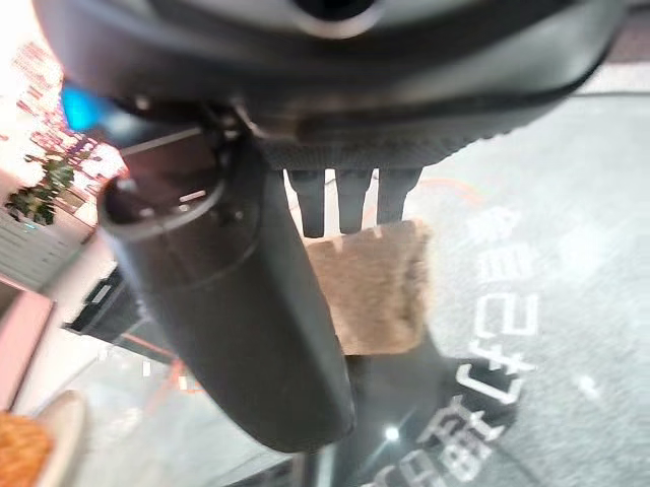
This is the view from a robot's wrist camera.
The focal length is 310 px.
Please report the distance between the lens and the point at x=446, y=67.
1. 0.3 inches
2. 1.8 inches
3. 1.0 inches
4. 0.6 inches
2
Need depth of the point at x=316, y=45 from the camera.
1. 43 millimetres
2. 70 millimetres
1
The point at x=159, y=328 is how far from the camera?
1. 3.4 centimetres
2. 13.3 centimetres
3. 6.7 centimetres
3
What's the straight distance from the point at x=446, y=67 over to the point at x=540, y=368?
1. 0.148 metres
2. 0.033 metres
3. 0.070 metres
1
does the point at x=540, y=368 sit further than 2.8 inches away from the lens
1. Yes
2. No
1
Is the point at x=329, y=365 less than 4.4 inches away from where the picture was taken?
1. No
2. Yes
2
